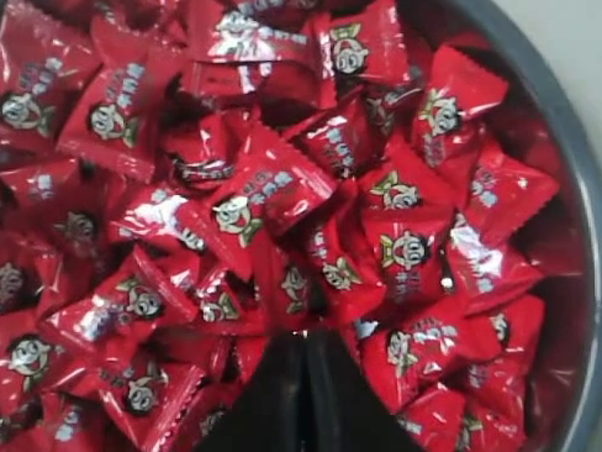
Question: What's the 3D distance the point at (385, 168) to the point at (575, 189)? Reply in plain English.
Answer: Roughly 5.6 cm in a straight line.

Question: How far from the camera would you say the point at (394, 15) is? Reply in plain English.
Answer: Around 17.6 cm.

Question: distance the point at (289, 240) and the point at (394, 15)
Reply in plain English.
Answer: Around 7.6 cm, point to point.

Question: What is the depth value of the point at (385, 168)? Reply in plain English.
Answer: 19.4 cm or so.

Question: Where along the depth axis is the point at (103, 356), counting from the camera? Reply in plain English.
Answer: 18.8 cm or so.

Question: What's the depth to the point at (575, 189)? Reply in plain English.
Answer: Roughly 17.0 cm.

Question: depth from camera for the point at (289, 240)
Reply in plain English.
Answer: 19.7 cm, roughly.

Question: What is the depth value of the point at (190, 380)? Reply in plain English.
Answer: Somewhere near 20.3 cm.

